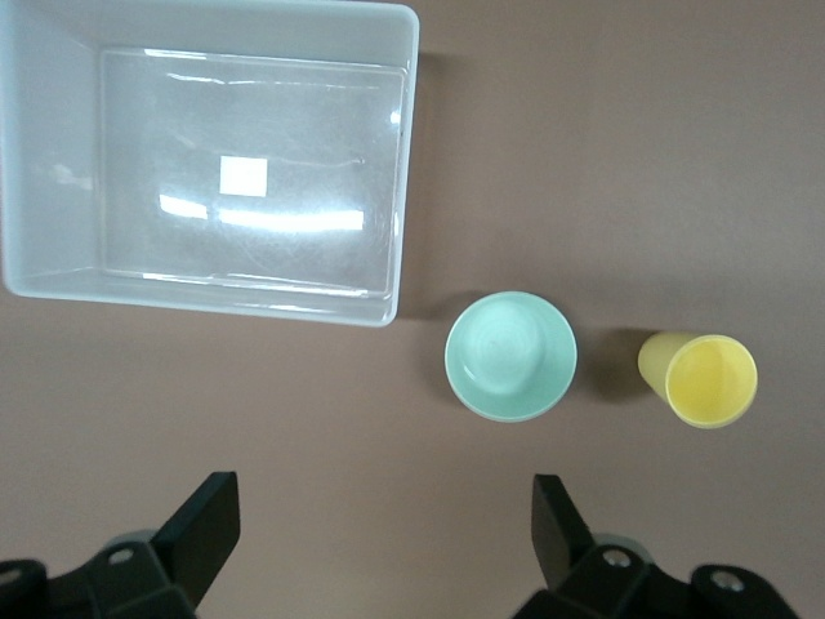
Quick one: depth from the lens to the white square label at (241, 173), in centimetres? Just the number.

48.1

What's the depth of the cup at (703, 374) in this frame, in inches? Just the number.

18.1

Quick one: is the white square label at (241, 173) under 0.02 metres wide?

no

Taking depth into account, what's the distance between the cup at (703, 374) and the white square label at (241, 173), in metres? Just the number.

0.475

